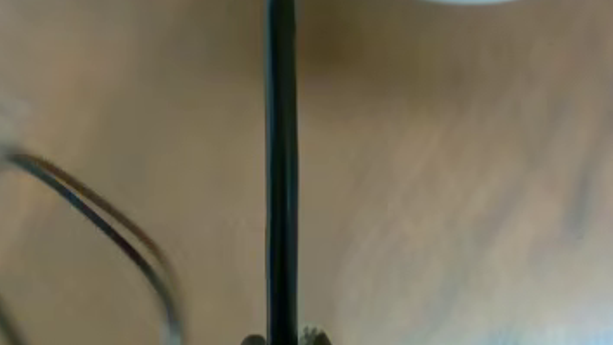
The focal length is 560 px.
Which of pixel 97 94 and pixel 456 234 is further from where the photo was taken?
pixel 97 94

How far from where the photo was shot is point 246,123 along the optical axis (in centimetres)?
22.7

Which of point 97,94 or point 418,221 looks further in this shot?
point 97,94

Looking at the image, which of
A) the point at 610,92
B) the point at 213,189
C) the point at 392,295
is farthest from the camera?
the point at 213,189

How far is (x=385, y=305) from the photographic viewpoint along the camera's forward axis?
212 millimetres

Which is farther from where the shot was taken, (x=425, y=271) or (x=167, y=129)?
(x=167, y=129)

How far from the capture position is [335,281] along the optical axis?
0.22 metres

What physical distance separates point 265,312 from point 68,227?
104 mm

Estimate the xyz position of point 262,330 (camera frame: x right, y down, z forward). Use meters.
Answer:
(-0.018, 0.064, 0.228)

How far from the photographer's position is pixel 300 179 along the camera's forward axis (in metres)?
0.22

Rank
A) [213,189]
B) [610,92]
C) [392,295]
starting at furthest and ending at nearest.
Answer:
1. [213,189]
2. [392,295]
3. [610,92]

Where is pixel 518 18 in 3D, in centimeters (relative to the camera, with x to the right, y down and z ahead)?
(7.2, -5.2, 19.6)

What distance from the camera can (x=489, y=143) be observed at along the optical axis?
200mm

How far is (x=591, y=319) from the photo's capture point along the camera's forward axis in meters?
0.19

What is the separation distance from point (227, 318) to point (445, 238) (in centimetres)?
9.5

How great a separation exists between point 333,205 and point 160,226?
0.08 meters

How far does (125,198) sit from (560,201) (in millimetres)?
174

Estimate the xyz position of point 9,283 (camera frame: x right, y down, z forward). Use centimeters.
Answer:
(-14.7, 5.5, 26.7)

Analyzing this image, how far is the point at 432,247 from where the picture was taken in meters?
0.21

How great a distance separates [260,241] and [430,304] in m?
0.07

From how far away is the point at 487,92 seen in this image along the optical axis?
200mm

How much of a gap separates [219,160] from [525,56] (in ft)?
0.40

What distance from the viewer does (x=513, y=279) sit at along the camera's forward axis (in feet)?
0.65
